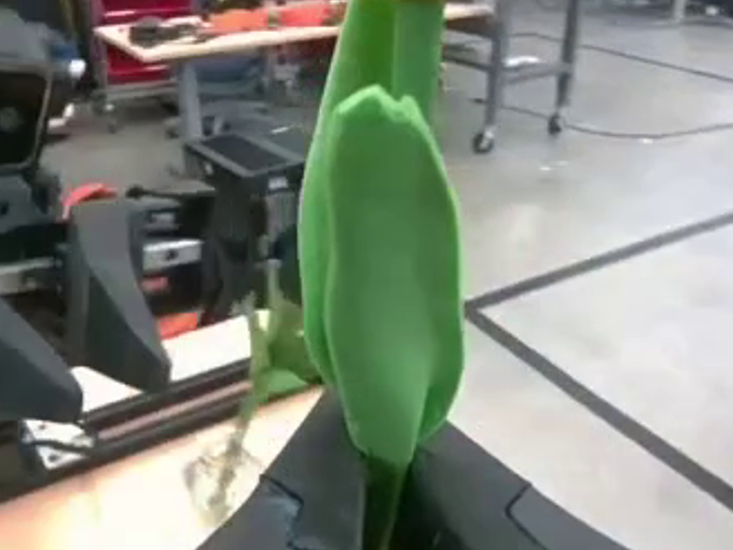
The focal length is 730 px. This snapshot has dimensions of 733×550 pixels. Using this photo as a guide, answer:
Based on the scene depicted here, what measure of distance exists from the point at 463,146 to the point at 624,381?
214.6cm

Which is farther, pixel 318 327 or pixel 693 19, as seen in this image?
pixel 693 19

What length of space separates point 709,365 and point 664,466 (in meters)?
0.542

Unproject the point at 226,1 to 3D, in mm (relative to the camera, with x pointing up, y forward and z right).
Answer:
(1299, 3407, -669)

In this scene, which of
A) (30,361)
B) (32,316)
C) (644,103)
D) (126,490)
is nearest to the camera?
(30,361)

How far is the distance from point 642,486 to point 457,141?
2.663 metres

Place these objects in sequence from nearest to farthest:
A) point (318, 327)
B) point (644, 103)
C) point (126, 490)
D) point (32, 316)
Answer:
1. point (318, 327)
2. point (32, 316)
3. point (126, 490)
4. point (644, 103)

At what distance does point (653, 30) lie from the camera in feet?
21.473

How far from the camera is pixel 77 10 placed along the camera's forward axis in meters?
4.076

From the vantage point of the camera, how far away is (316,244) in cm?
8.3

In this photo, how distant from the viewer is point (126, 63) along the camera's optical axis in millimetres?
4061

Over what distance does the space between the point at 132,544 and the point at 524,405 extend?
167.6 cm

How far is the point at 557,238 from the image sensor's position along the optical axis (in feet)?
10.325

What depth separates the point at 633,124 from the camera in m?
4.438

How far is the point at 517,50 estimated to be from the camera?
475.6cm

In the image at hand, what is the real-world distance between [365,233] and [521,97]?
5000 millimetres

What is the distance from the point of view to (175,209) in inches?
11.26

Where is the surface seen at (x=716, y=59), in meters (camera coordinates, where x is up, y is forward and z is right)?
(1.634, 5.722, 2.641)

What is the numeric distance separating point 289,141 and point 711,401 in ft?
5.312

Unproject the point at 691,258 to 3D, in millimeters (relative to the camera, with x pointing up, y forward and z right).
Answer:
(64, 2998, 1294)

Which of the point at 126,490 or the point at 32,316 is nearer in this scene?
the point at 32,316

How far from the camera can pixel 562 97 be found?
4409 millimetres
